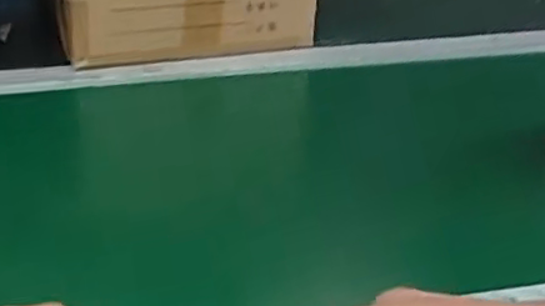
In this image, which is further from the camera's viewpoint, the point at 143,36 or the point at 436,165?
the point at 436,165

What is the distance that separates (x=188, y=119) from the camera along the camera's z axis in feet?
2.929

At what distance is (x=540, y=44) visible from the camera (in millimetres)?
849

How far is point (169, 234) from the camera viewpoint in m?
0.903

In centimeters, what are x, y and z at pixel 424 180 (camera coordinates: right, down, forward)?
(17.9, 3.3, 90.8)

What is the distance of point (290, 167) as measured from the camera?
92.8cm

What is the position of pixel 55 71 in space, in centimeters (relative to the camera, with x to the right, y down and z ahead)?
(-23.9, -9.0, 78.9)

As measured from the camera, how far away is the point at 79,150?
851 millimetres

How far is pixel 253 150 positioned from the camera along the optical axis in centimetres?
92.1

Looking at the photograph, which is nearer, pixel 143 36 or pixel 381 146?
pixel 143 36

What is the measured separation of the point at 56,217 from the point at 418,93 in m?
0.452

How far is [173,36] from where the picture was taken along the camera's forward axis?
810 millimetres

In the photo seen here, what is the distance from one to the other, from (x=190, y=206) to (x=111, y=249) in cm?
11.0

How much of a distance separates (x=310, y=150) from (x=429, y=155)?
0.461ft

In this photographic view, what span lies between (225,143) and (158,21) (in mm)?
188

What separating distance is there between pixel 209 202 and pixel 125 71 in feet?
0.675

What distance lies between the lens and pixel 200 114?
2.946 feet

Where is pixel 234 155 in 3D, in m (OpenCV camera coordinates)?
(-0.049, 0.003, 0.917)

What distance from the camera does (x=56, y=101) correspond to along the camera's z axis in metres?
0.833

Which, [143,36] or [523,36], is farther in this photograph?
[523,36]

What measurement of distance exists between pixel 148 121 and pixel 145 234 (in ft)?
0.457
